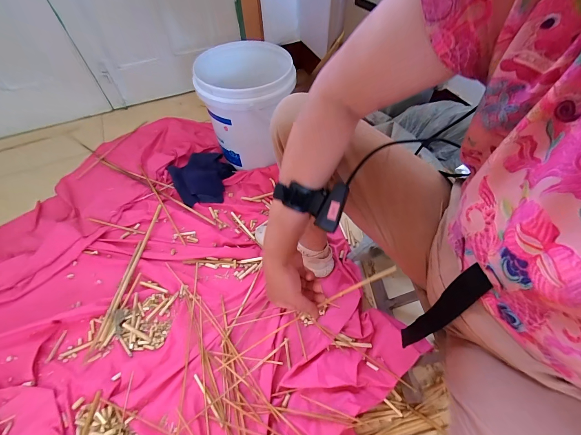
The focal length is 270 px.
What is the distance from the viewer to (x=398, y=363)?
606 mm

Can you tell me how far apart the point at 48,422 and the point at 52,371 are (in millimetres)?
101

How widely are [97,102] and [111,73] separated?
0.140m

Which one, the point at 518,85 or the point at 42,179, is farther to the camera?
the point at 42,179

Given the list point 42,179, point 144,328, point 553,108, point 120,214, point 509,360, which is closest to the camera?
point 553,108

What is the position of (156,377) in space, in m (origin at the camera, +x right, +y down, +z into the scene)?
(-0.299, 0.359, 0.614)

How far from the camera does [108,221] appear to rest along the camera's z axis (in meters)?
0.854

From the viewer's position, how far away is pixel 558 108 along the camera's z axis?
0.573ft

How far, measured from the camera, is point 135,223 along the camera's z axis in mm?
840

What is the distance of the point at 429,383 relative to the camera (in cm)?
61.2

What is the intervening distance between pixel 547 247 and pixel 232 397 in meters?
0.617

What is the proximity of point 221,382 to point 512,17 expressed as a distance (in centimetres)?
71.3

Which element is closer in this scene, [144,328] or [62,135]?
[144,328]

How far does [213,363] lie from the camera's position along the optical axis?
62.6 centimetres

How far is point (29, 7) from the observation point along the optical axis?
0.898m

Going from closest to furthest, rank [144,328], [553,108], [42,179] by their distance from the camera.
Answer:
1. [553,108]
2. [144,328]
3. [42,179]

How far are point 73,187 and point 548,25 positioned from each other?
1165 mm

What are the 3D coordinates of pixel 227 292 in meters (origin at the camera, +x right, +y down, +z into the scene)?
(-0.166, 0.198, 0.723)

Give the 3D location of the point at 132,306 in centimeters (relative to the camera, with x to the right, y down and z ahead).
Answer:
(-40.5, 23.0, 70.3)

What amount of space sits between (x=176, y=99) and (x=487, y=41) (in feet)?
4.008

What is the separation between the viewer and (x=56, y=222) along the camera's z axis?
820mm

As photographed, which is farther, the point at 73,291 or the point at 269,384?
the point at 73,291

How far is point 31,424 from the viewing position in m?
0.567
